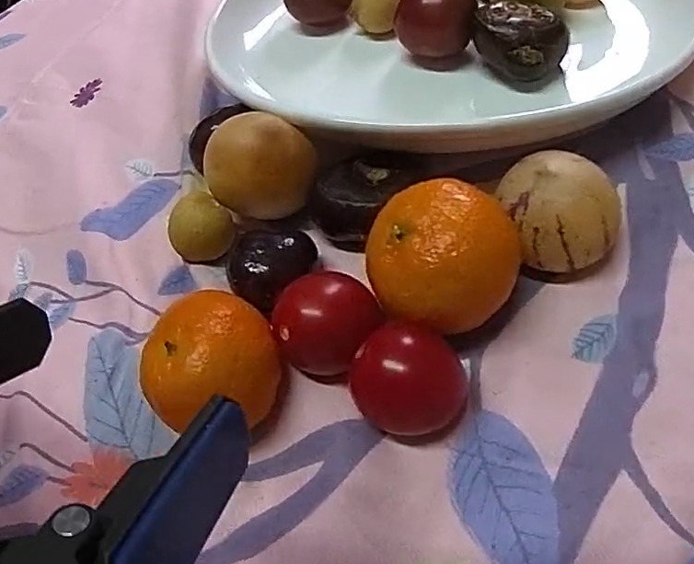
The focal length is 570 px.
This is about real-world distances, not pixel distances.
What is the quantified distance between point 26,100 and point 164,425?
308 millimetres

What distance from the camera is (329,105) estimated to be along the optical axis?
250 millimetres

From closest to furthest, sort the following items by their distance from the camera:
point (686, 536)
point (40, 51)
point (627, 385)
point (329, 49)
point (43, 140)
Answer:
point (686, 536) → point (627, 385) → point (329, 49) → point (43, 140) → point (40, 51)

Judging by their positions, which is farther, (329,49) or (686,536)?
(329,49)

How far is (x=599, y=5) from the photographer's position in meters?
0.263

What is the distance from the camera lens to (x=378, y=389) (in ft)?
0.492

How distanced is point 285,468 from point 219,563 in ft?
0.118

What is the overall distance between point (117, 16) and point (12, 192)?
0.198 meters

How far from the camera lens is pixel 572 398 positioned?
0.155 metres

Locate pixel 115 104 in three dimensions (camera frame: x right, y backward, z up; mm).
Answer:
(-147, -316, 102)

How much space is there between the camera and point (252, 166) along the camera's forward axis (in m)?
0.196

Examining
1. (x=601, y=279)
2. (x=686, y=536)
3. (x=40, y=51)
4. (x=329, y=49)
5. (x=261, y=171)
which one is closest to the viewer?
(x=686, y=536)

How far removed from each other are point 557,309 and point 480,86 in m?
0.117

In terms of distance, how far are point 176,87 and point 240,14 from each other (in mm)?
56

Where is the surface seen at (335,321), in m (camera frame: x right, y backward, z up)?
(-0.003, -0.165, -0.011)

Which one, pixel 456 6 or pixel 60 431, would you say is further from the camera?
pixel 456 6

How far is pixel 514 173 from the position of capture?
0.569 ft

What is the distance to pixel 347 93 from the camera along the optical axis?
9.97 inches

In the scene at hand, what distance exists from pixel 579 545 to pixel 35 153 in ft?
1.125

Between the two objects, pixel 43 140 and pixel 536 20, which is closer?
pixel 536 20

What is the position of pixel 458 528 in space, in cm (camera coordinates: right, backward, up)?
(2.7, -14.2, -6.8)

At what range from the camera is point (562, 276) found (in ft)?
0.593

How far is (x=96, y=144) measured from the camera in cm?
29.3
